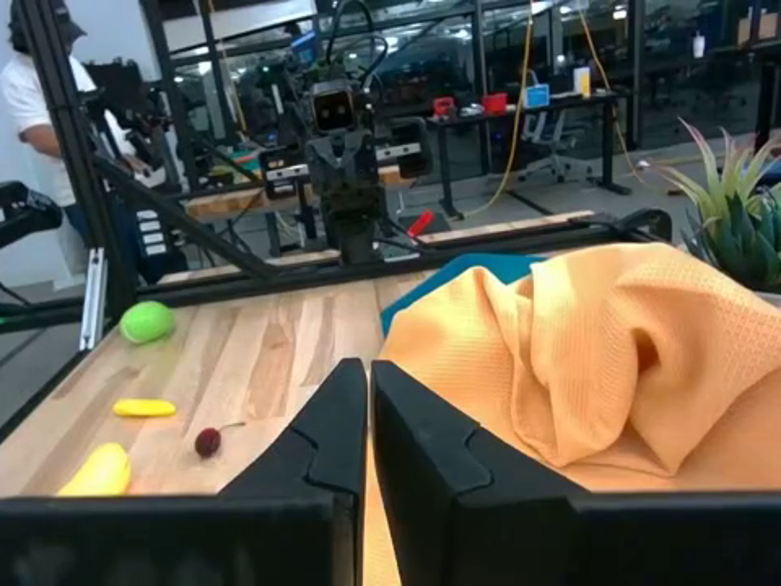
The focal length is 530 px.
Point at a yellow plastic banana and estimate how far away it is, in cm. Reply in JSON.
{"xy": [101, 477], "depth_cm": 38.3}
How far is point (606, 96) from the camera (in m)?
3.626
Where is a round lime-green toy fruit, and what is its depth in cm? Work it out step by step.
Position in the image: (145, 324)
Edges: (121, 322), (173, 322)
Apparent size = 173 − 121 = 52 px
Real size ≈ 6.3 cm
Distance from the camera = focal length × real size ÷ apparent size = 530 × 6.3 ÷ 52 = 64.2 cm
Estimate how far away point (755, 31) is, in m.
3.265
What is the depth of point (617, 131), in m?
4.401
